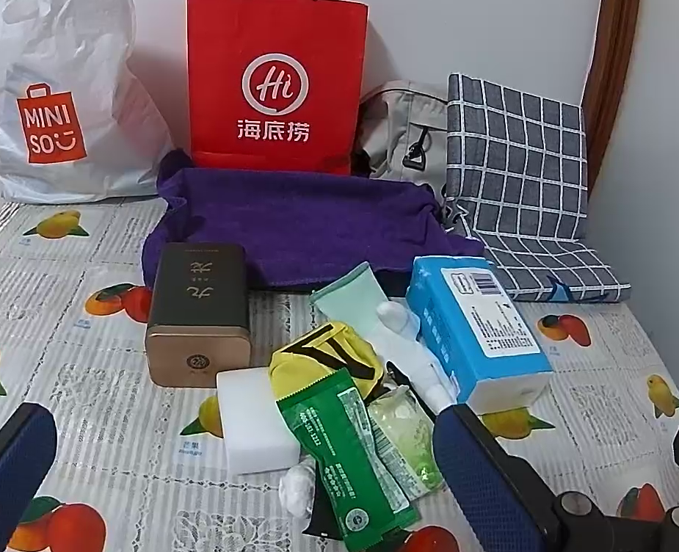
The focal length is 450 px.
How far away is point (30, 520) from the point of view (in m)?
0.221

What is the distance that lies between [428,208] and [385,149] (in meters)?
0.122

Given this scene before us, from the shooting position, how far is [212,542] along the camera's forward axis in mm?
252

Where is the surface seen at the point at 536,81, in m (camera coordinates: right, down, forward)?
(0.377, -0.348, 0.721)

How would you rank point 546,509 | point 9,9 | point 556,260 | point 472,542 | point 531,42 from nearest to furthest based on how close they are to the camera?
point 546,509, point 472,542, point 9,9, point 556,260, point 531,42

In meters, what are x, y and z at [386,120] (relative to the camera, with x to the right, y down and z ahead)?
(0.075, -0.225, 0.630)

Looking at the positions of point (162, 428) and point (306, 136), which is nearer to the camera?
point (162, 428)

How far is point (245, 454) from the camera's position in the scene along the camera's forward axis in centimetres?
28.1

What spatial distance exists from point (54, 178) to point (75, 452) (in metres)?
0.374

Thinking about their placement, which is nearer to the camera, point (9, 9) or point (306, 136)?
point (9, 9)

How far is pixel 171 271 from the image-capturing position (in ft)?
1.200

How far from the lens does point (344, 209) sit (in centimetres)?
60.6

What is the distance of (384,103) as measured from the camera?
0.615 m

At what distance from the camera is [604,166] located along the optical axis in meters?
0.766

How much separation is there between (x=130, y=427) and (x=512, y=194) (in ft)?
1.836

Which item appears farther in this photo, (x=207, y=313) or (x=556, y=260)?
(x=556, y=260)

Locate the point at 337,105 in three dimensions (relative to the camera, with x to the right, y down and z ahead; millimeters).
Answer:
(3, -226, 572)

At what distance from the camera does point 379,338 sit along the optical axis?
41.8cm

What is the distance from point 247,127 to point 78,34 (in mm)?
256

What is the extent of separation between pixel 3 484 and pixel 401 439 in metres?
0.265

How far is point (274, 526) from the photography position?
27.1cm

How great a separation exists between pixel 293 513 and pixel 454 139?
1.580 ft

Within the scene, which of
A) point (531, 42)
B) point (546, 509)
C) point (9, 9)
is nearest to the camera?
point (546, 509)
